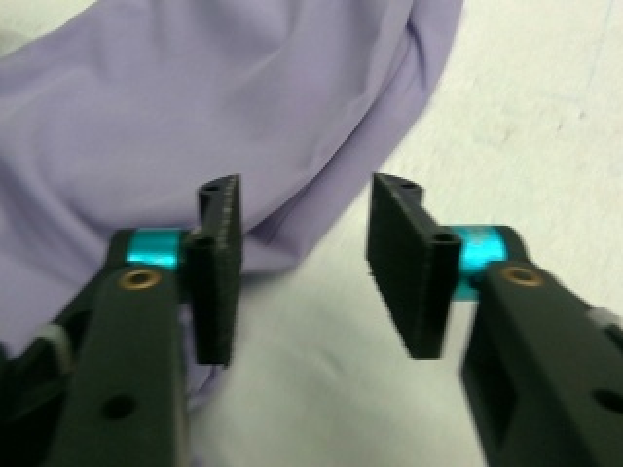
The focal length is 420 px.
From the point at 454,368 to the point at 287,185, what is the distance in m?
0.079

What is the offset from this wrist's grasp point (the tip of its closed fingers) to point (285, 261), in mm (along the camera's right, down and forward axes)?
(-8, 3, 34)

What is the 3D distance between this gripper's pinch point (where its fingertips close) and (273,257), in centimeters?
3.6

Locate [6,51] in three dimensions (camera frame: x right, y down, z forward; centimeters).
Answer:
(-18.0, -10.8, 23.3)

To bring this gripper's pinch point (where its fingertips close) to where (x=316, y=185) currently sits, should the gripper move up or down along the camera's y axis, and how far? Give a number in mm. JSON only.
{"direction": "up", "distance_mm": 24}

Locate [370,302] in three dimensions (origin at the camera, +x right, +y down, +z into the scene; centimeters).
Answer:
(1.9, 2.2, 13.9)

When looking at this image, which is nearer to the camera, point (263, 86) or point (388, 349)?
point (388, 349)

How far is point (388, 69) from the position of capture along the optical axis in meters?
0.185

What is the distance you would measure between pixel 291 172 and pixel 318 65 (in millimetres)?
58

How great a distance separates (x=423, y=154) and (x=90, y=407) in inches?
5.85

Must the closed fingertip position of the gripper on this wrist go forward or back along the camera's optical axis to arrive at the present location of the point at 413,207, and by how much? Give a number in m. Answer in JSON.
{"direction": "back", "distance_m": 0.020}

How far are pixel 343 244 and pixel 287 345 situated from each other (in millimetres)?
41

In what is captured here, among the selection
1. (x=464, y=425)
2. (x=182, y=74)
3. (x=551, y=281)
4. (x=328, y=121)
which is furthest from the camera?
(x=182, y=74)

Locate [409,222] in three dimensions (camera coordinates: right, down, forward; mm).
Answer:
(20, -2, 88)

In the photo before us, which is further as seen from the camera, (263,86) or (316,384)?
(263,86)

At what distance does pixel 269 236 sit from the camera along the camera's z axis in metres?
0.148

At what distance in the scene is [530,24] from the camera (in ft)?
0.671

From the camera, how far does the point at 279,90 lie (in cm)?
18.0

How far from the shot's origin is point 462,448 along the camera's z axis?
0.380ft

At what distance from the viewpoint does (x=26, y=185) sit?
0.161m

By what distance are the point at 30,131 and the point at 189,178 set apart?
85 millimetres

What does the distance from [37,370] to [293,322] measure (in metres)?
0.086

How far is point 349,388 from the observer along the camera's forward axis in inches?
4.93

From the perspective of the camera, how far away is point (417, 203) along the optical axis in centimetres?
9.5

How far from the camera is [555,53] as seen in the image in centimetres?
19.3

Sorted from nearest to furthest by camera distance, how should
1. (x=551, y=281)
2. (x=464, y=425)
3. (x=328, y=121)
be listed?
(x=551, y=281)
(x=464, y=425)
(x=328, y=121)
